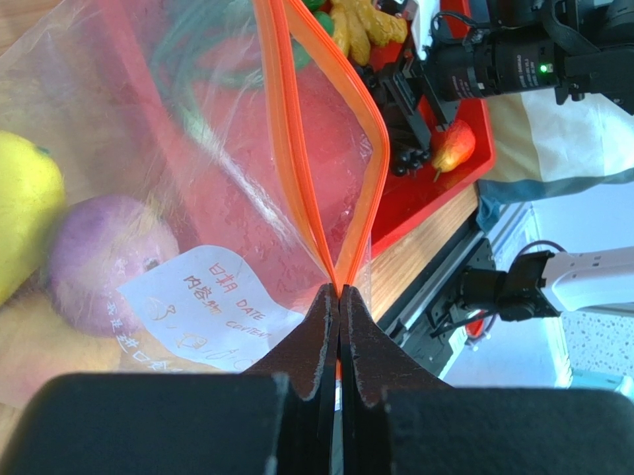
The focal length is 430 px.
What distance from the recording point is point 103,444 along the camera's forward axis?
0.100 ft

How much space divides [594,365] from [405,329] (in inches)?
97.28

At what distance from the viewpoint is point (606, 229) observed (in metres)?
0.75

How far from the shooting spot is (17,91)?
10.86 inches

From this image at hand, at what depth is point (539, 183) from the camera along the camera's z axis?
2.032ft

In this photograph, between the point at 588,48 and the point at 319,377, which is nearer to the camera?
the point at 319,377

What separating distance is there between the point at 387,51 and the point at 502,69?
201 millimetres

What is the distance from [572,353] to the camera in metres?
2.48

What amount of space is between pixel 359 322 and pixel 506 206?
731 millimetres

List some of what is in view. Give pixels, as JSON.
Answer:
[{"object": "zip-top bag", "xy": [162, 148]}, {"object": "zipper", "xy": [290, 128]}]

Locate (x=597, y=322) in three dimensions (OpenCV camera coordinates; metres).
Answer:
(1.609, 0.487, 2.344)

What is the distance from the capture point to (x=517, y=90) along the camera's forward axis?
0.36 meters

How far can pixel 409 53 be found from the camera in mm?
383

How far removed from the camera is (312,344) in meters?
0.09

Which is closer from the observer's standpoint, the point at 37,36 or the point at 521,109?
the point at 37,36

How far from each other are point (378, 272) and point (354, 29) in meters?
0.28

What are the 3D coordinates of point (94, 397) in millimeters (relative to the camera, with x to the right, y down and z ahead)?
(-17, 12, 33)

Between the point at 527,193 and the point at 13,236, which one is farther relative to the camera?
the point at 527,193
